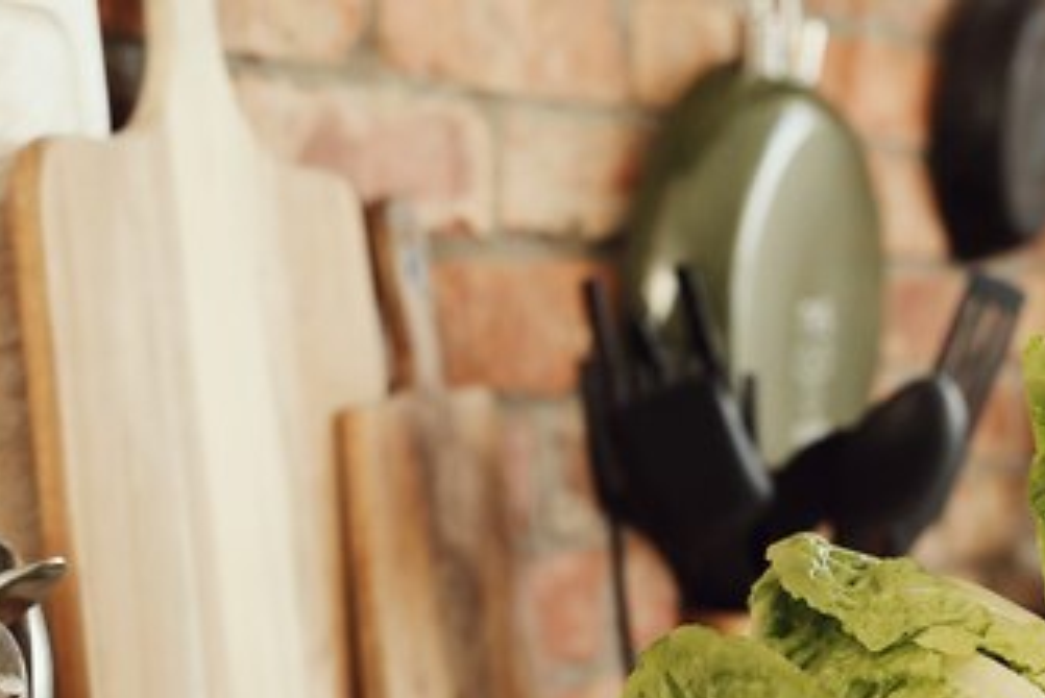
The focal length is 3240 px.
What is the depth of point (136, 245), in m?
1.42
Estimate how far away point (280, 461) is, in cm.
150.6
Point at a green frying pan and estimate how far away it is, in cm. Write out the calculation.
Location: (768, 245)
Edge pixels: (714, 70), (824, 433)
Size in the image = √((824 − 714)² + (433 − 70)²) = 379 px
Real size ≈ 22.0 cm
Distance = focal length × real size / size in the image = 3240 × 22.0 / 379 = 188.1 cm
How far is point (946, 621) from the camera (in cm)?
115.7
